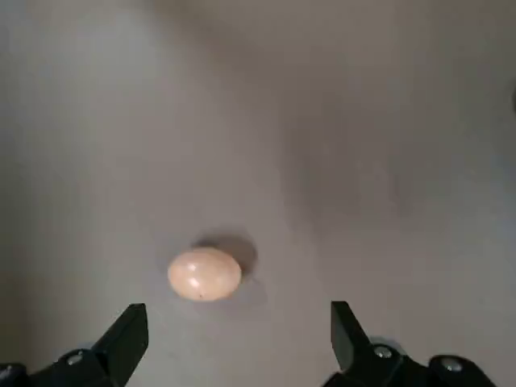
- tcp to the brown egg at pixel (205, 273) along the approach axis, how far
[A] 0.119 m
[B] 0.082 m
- B
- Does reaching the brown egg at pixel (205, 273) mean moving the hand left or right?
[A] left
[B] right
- A
